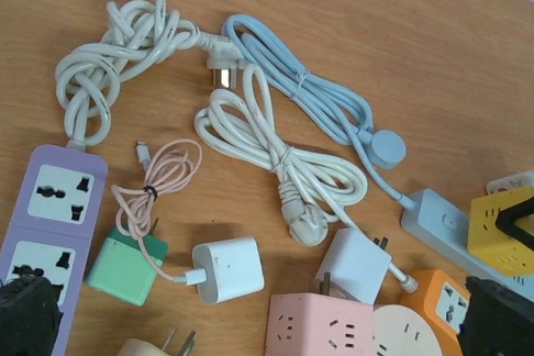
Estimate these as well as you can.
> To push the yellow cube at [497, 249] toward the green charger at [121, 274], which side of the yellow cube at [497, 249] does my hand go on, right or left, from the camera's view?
Right
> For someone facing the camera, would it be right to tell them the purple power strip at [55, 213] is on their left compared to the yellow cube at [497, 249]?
No
